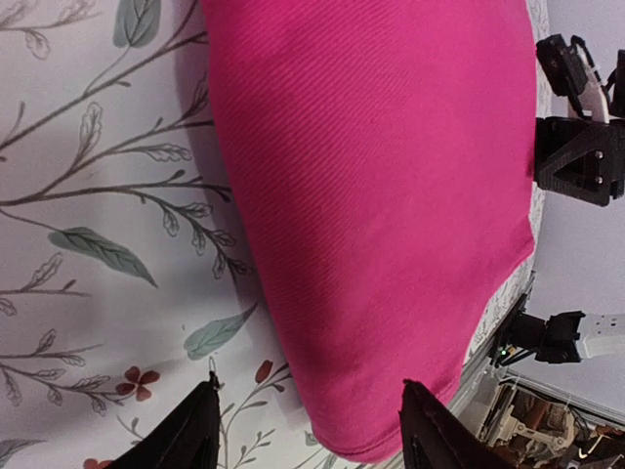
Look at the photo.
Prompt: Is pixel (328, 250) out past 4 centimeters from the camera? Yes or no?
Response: Yes

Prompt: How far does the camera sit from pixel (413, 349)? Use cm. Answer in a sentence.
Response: The camera sees pixel (413, 349) at a depth of 13.9 centimeters.

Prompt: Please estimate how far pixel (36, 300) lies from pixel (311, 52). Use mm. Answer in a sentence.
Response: distance from pixel (36, 300) to pixel (311, 52) is roughly 95 millimeters

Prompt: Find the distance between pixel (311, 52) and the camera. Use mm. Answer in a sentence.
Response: The depth of pixel (311, 52) is 68 millimeters.

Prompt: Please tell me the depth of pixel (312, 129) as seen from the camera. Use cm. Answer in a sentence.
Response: From the lens, pixel (312, 129) is about 7.5 centimeters away.

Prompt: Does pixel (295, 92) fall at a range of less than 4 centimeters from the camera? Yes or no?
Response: No

